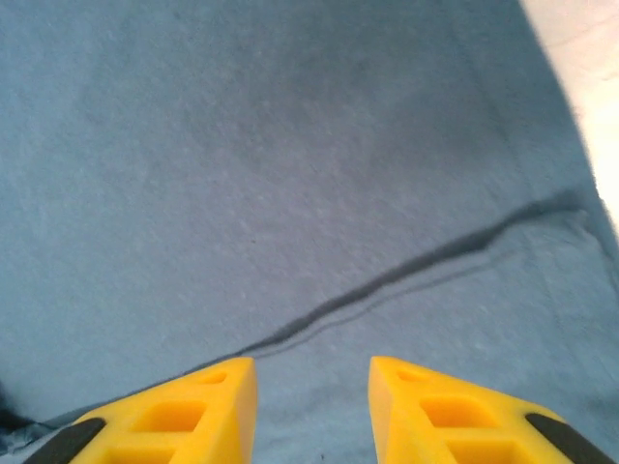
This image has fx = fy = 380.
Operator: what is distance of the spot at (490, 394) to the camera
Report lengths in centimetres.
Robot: 6.9 centimetres.
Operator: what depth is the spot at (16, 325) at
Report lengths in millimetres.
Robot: 254 millimetres.
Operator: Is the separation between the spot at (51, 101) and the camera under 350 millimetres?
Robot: Yes.
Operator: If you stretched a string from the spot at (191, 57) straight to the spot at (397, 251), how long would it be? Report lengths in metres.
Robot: 0.108 metres.
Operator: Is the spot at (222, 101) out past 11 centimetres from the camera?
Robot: Yes.
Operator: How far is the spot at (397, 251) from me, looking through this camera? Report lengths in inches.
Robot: 5.9 inches.
